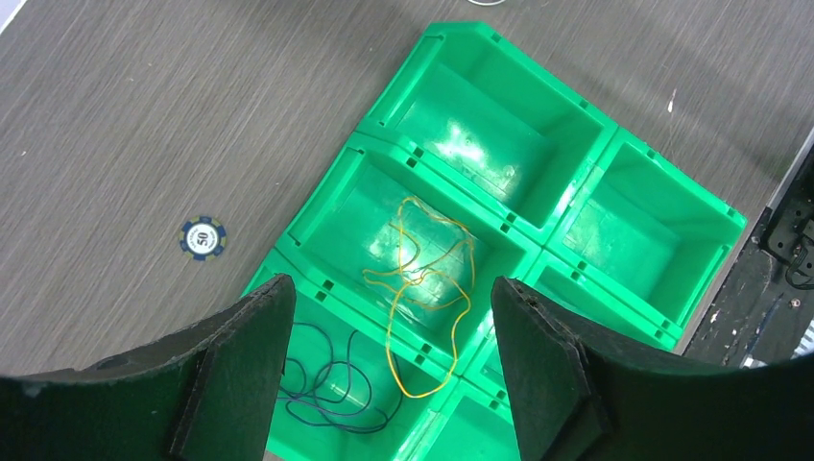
Assuming the axes x right, y down, z forward, what is the location of the poker chip in metres relative to the camera? -> (-0.185, 0.004, 0.372)
